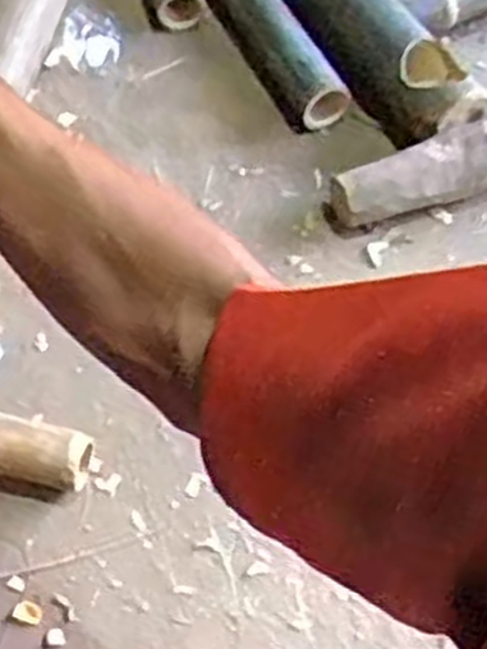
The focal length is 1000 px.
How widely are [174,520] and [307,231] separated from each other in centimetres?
32.7

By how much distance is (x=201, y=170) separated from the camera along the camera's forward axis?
1.016m

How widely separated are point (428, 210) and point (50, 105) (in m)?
0.414

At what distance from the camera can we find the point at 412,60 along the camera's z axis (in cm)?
101.9

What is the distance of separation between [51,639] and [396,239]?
490mm

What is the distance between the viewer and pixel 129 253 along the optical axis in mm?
437

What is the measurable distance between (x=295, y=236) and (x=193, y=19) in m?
0.294

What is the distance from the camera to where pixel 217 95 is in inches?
41.53

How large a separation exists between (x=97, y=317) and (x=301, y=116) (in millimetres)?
635

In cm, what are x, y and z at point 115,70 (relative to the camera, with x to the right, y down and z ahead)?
(-13.8, -27.2, 108.8)

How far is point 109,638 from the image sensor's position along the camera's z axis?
74.7cm

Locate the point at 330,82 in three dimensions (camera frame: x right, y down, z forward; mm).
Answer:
(88, -246, 1038)

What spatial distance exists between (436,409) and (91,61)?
905 millimetres

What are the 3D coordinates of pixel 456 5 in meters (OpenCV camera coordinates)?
(0.227, -0.338, 1.092)

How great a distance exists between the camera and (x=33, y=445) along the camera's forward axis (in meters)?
0.785

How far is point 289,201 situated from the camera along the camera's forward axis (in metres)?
1.005

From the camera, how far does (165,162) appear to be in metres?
1.036

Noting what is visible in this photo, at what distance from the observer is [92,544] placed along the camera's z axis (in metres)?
0.791
